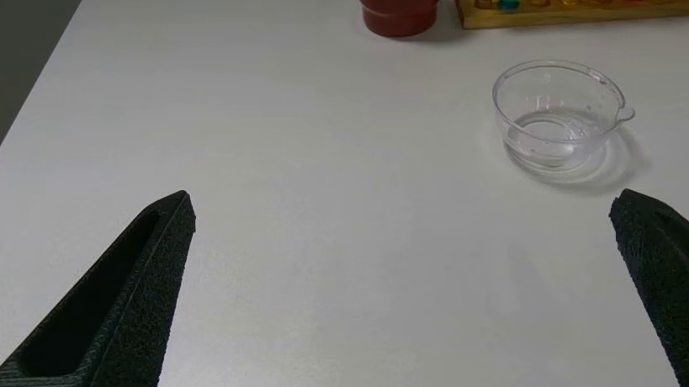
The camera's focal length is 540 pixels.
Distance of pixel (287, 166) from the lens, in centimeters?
40.1 cm
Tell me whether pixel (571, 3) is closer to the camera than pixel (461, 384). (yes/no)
No
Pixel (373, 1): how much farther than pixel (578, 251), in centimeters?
15.8 cm
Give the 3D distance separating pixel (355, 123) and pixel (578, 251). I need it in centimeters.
18.9 cm
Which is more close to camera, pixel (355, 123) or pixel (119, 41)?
Pixel (355, 123)
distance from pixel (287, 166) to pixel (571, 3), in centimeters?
30.6 cm
